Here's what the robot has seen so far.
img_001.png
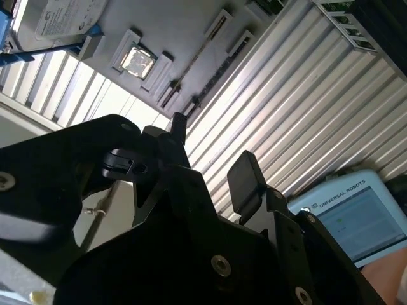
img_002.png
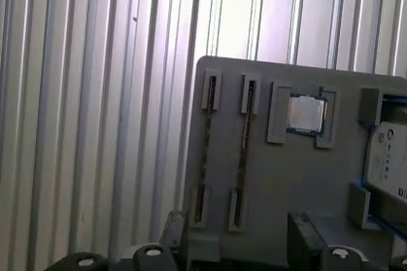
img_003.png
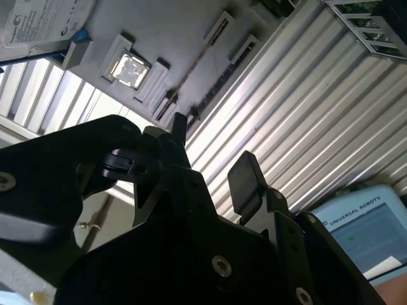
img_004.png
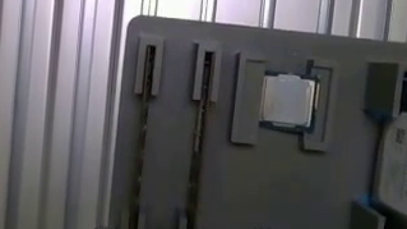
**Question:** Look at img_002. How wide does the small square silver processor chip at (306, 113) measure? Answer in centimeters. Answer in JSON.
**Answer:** {"answer_cm": 3.2}

